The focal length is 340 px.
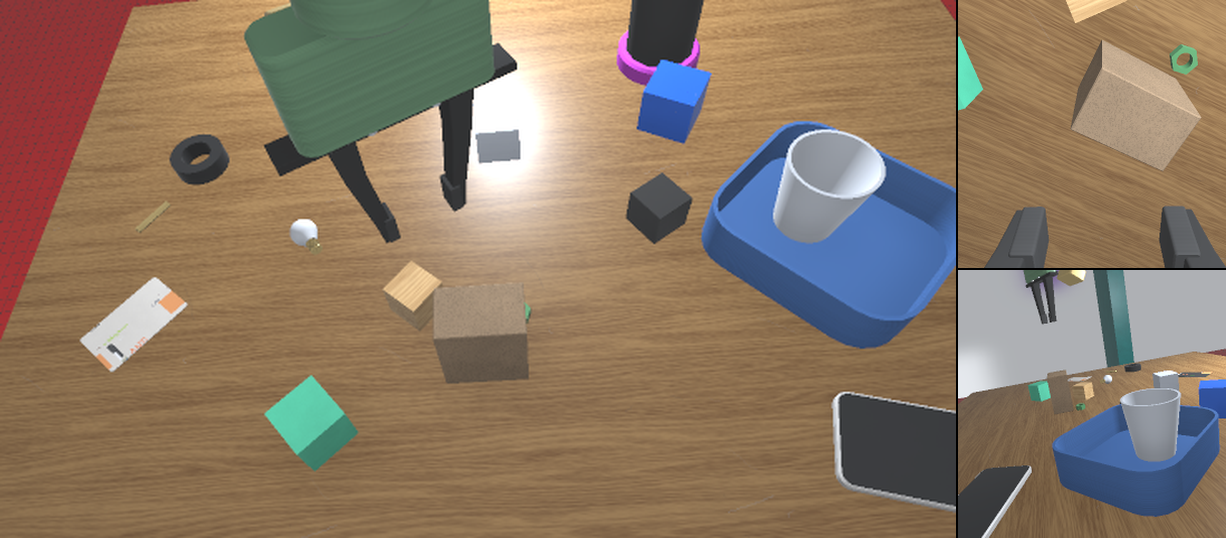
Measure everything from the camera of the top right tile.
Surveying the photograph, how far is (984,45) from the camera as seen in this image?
0.913 feet

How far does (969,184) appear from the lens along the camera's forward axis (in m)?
0.337

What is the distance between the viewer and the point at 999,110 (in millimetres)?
302

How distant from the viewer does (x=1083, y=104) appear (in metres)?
0.208

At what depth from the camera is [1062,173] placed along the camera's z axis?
0.329m

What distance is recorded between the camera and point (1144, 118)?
0.211 m
